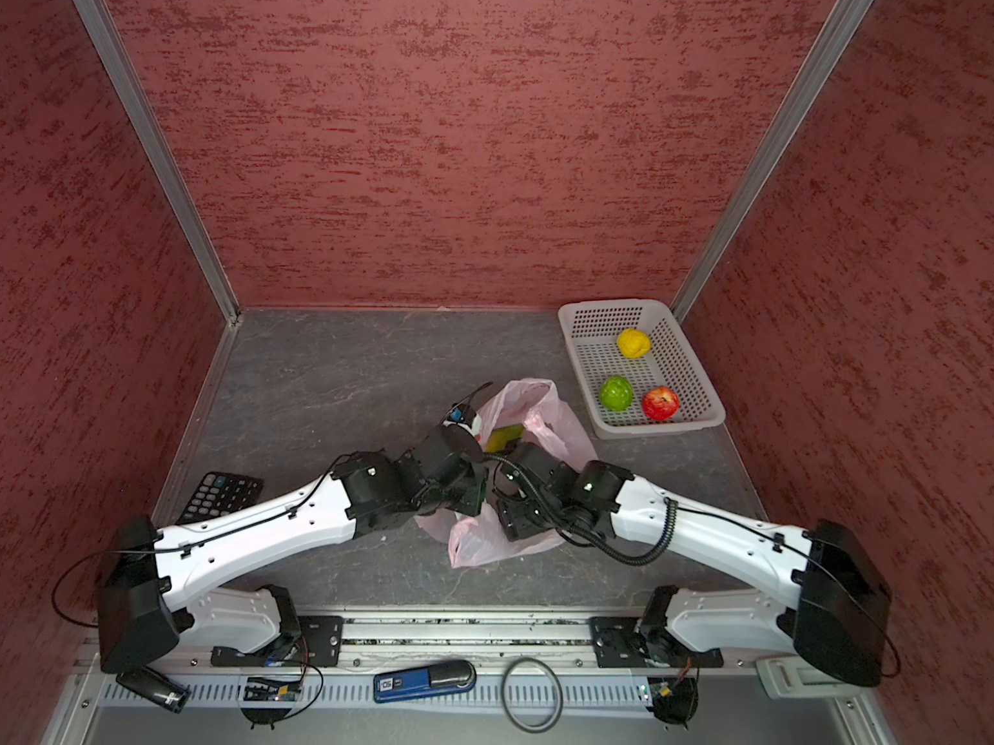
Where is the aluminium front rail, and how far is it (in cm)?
(532, 643), 76.5 cm
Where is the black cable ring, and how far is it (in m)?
(527, 659), 0.736 m
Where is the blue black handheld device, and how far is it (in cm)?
(456, 674), 67.6 cm
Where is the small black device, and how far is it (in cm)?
(160, 689), 68.4 cm
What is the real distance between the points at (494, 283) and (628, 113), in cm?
47.5
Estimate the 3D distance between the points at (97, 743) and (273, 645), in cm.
33.3
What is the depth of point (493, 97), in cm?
85.1
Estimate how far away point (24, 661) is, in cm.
63.8
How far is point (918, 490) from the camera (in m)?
0.651
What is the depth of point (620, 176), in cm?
98.1
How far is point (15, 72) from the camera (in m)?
0.628
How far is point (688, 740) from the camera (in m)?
1.015
